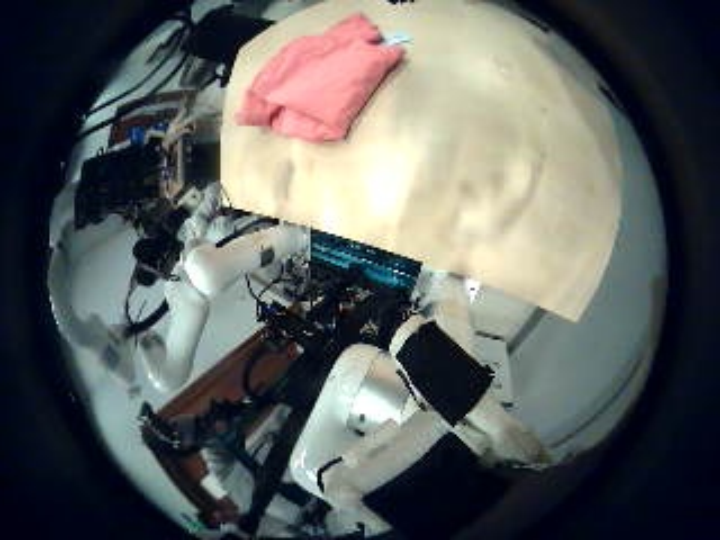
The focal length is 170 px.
Find the distance between pixel <255, 354> and the camera.
A. 114.4 centimetres
B. 55.6 centimetres
C. 235.4 centimetres
D. 484.3 centimetres
Answer: B.
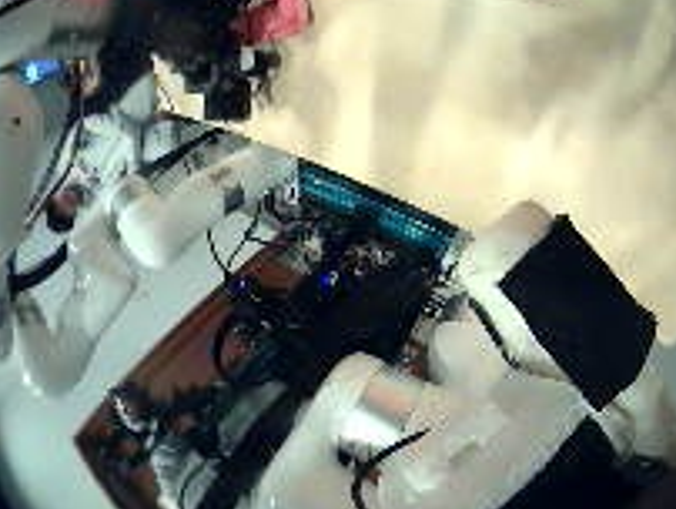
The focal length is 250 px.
Find the distance between pixel <326, 25> and the camera.
A. 23.0 centimetres
B. 50.5 centimetres
Answer: A.
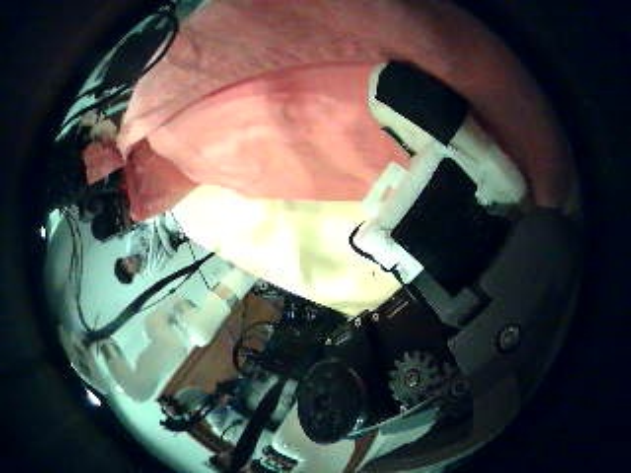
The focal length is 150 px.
Find the distance between pixel <235, 357> and the camera.
A. 26.8 centimetres
B. 12.9 centimetres
C. 55.3 centimetres
Answer: C.
